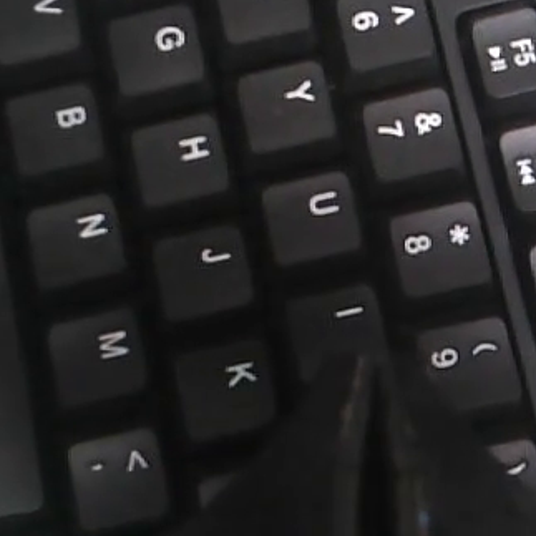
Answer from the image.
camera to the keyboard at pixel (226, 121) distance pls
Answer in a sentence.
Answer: The keyboard has a depth from the camera of 13.9 centimeters.
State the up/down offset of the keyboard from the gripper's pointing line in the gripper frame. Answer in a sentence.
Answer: For the arm to point straight at the keyboard, its up/down shift in the gripper's own frame is 4.2 centimeters up.
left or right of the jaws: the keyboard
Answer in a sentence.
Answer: Measured against the claw, the keyboard lies left.
